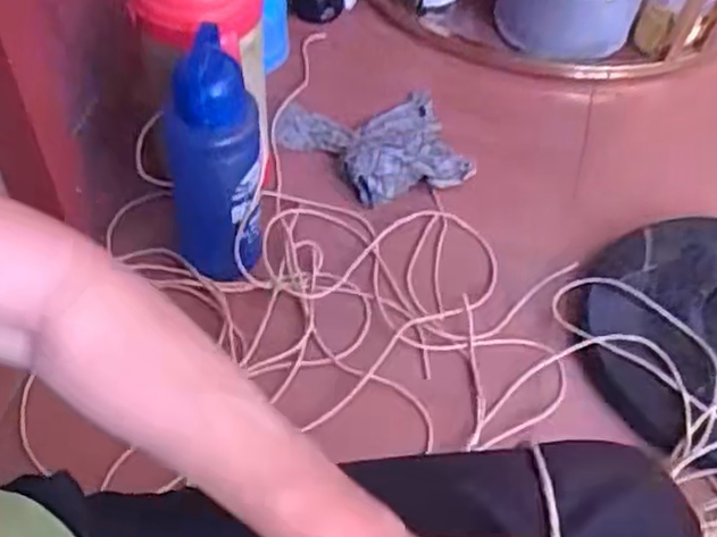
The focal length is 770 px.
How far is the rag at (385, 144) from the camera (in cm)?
114.2
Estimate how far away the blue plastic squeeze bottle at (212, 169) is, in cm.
91.6
